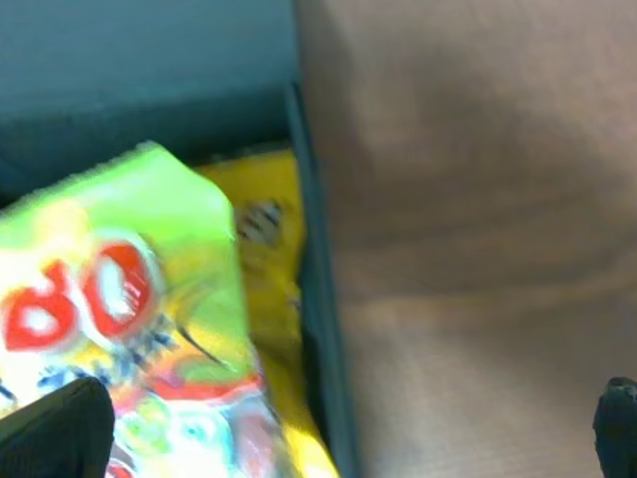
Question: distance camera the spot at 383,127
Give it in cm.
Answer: 25.4 cm

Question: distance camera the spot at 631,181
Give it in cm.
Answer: 23.7 cm

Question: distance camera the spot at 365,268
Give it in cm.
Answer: 23.6 cm

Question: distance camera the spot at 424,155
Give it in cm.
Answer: 24.9 cm

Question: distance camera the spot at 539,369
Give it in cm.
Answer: 21.8 cm

